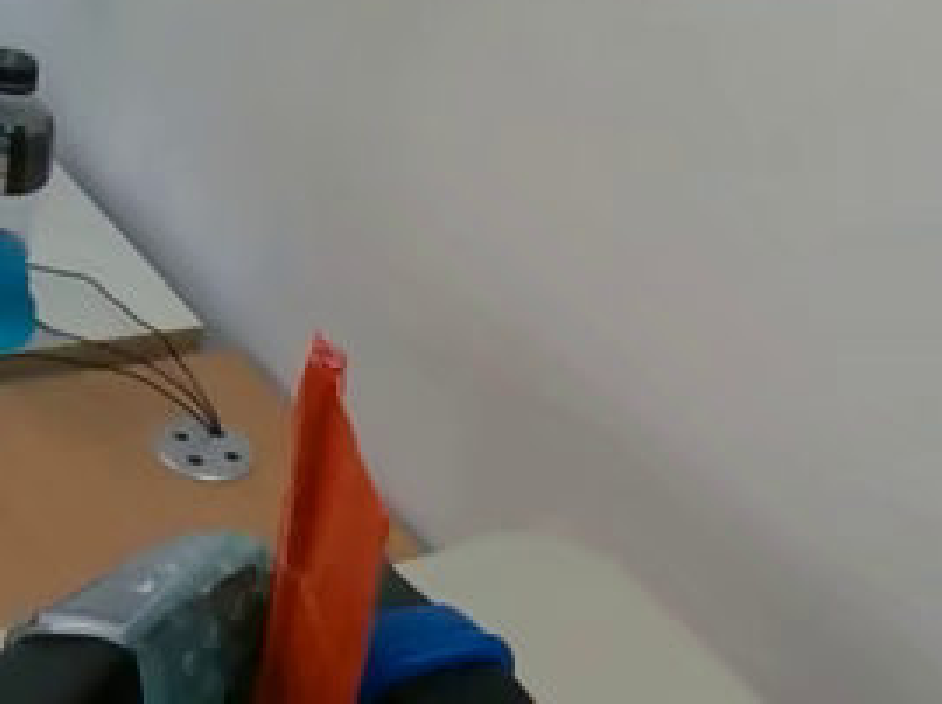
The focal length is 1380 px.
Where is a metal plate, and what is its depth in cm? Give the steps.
Pixel: (204, 457)
Opposite edges: (155, 444), (252, 461)
Size in the image = √((252 - 155)² + (461 - 444)²) = 98 px
Real size ≈ 7.4 cm
Distance = focal length · real size / size in the image = 1380 · 7.4 / 98 = 104.2 cm
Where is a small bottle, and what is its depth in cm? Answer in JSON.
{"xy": [5, 127], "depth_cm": 95.5}
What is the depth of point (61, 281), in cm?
117.2
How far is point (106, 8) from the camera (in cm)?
123.4
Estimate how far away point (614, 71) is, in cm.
79.9
